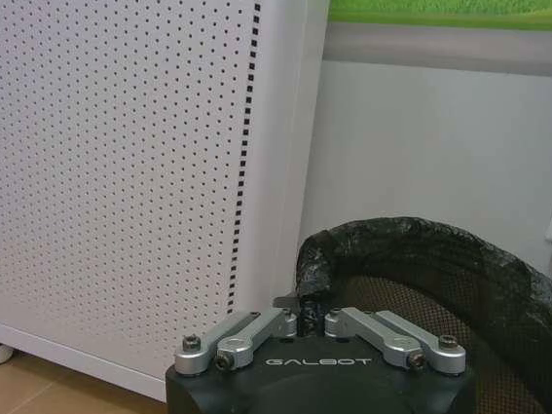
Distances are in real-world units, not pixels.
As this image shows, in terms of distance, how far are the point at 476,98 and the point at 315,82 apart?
0.376 m

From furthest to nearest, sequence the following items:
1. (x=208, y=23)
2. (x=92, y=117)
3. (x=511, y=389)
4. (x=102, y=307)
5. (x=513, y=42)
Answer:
(x=513, y=42) → (x=102, y=307) → (x=92, y=117) → (x=208, y=23) → (x=511, y=389)

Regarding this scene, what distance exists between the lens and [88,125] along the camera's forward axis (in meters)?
0.577

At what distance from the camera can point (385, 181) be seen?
0.916 metres

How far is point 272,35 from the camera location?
1.600ft

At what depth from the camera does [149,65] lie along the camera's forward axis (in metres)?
0.526

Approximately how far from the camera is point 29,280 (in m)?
0.684

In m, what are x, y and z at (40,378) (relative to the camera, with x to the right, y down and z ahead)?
(-0.453, 0.330, 0.738)

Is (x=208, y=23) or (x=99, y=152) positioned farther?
(x=99, y=152)

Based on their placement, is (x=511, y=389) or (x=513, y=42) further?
(x=513, y=42)

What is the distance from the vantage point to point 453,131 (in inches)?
33.28

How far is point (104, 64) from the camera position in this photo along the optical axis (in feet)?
1.798

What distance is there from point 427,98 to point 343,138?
208mm

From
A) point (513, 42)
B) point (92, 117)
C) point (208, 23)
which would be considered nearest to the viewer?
point (208, 23)

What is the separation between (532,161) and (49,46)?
922mm

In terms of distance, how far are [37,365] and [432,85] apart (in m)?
1.017

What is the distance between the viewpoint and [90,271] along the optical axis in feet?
2.073

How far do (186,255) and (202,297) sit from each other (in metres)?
0.067

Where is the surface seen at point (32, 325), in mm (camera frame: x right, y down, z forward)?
(-448, 219, 708)

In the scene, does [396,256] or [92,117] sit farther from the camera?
[92,117]

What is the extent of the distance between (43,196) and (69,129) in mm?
129

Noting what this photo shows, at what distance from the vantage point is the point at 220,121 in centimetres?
51.2

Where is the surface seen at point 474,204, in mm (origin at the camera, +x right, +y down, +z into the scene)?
(453, -7, 859)
